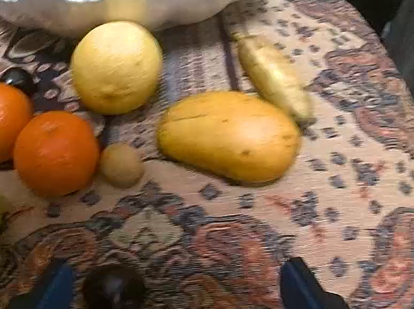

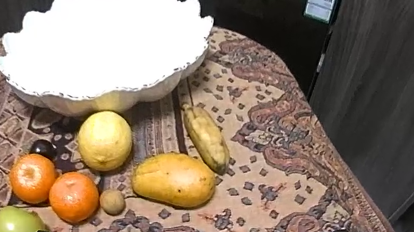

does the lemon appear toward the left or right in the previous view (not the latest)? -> left
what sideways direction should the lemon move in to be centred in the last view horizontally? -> right
